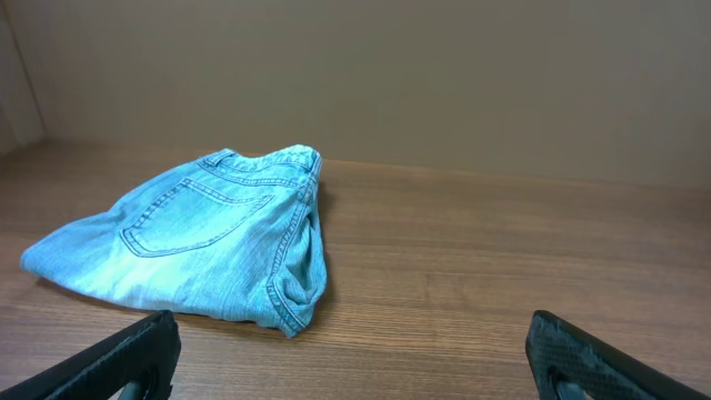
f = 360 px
<question>How far forward until the jaws are level with the garment near [203, 246]? No need to be exact.</question>
<answer>Around 8 inches</answer>
<question>Checking alignment with the garment near [203, 246]: does the arm go left or right?</question>
<answer>Left</answer>
